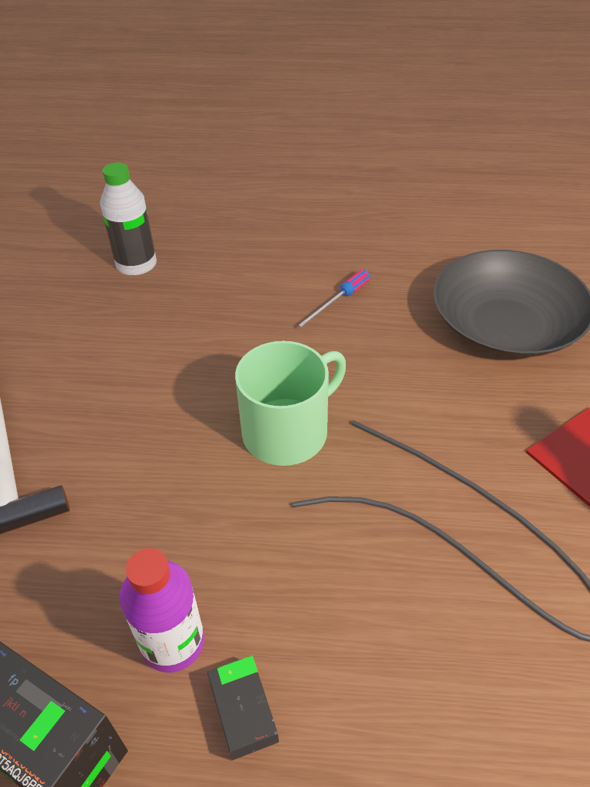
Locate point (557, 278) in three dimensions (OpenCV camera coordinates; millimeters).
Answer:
(320, -140, 878)

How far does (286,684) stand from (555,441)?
1.203ft

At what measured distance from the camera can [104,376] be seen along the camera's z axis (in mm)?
822

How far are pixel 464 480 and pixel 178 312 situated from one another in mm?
406

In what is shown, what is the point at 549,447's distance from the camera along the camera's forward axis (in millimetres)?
736

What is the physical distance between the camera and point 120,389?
0.808 metres

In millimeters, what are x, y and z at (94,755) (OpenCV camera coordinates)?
(-140, 252, 502)

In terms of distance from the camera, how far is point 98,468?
73.5 centimetres

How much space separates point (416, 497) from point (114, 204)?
500mm

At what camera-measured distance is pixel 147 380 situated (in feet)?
2.676

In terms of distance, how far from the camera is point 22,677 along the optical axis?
51.1cm

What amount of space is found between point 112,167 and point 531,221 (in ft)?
1.867

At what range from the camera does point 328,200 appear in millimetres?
1053

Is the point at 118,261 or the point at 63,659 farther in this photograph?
the point at 118,261

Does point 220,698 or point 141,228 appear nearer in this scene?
point 220,698

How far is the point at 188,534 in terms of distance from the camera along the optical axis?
26.80 inches

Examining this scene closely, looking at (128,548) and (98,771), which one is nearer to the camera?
(98,771)
